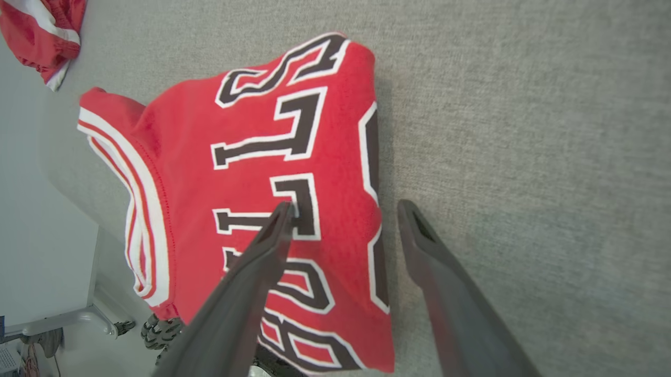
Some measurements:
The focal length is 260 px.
Q1. Give me the range from the camera to the spot at pixel <356, 344>. In centimeters, please.
A1. 10.5 centimetres

Q2. Give me the range from the camera to the spot at pixel <608, 92>. In centimeters, please.
A2. 8.3 centimetres

Q3. Give me the range from the camera to the spot at pixel <300, 136>. In centimeters, please.
A3. 10.1 centimetres

Q4. Give me the range from the camera to the spot at pixel <380, 82>. In centimeters, please.
A4. 12.0 centimetres

Q5. Give me the range from the camera to the spot at pixel <105, 95>. In centimeters, please.
A5. 17.6 centimetres

Q6. Give me the range from the camera to the spot at pixel <421, 76>. In centimeters, please.
A6. 11.2 centimetres

